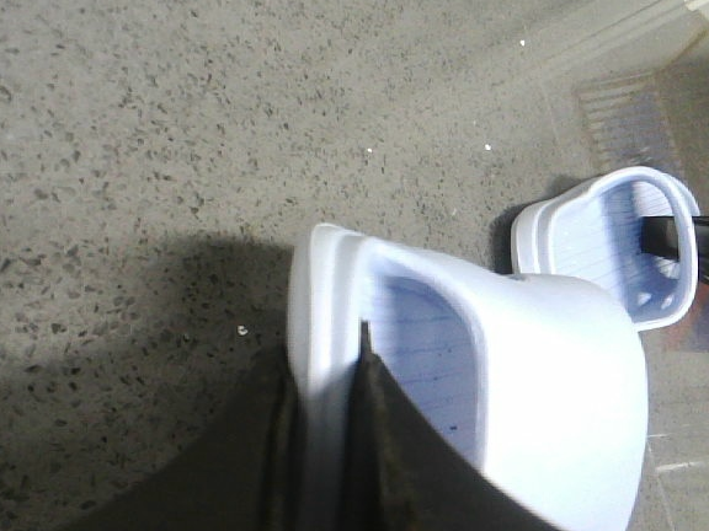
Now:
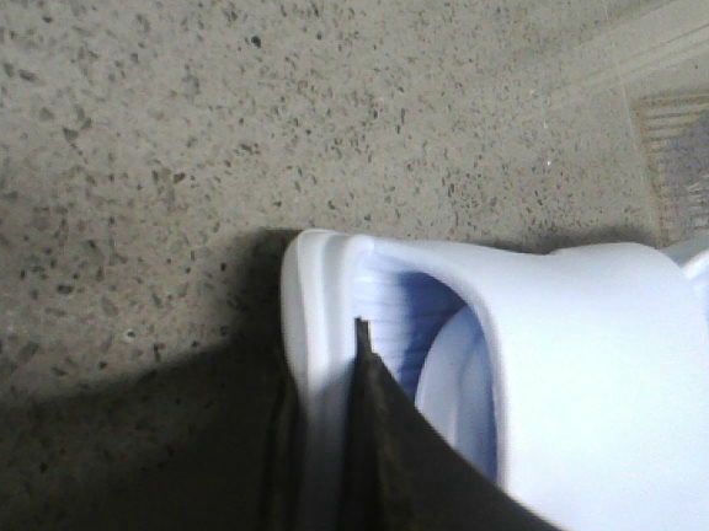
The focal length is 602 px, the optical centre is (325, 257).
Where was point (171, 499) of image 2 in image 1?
on the gripper
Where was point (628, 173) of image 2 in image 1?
[570, 151]
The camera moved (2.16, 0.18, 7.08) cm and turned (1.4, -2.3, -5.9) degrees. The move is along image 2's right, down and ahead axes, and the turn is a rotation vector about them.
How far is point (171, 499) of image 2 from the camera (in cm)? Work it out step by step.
Match in image 1: it moves with the camera, so can't triangulate
Depth ~ 6.7 cm
